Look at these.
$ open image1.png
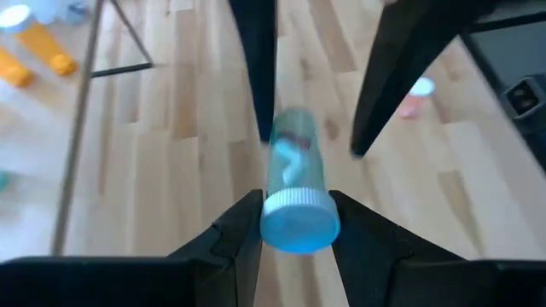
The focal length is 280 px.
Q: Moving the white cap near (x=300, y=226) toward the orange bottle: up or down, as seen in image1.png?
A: Up.
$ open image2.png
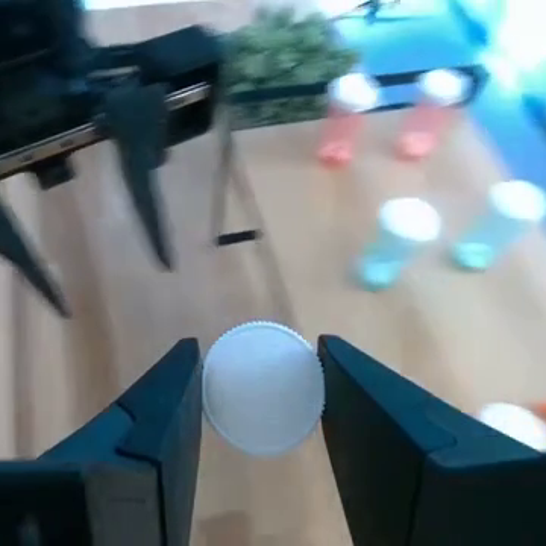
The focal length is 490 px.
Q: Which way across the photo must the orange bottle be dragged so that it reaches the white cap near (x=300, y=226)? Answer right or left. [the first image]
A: Right.
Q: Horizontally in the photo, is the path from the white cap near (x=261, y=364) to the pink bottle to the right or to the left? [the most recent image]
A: Right.
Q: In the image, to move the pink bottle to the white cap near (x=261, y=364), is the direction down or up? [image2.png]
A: Down.
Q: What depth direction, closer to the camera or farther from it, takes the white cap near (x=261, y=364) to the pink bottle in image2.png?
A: Farther.
